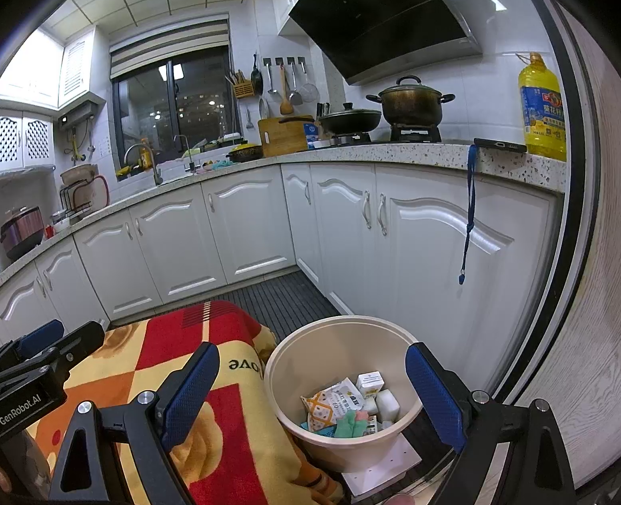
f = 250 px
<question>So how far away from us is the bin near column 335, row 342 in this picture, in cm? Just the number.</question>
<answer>47.7</answer>
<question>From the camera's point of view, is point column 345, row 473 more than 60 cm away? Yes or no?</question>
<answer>no</answer>
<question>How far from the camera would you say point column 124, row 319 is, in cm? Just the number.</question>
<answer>127.5</answer>
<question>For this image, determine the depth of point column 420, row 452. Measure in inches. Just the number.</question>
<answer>18.1</answer>
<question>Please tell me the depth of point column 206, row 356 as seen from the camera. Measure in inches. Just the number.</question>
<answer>3.8</answer>
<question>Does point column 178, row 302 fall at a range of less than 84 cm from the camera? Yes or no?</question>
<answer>no</answer>
